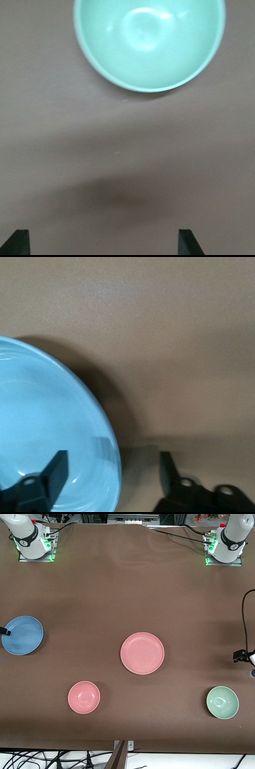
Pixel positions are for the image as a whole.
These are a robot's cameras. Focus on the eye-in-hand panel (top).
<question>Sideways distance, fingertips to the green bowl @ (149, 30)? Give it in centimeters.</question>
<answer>4.2 centimeters right.</answer>
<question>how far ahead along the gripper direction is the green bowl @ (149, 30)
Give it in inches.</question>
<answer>5.0 inches.</answer>
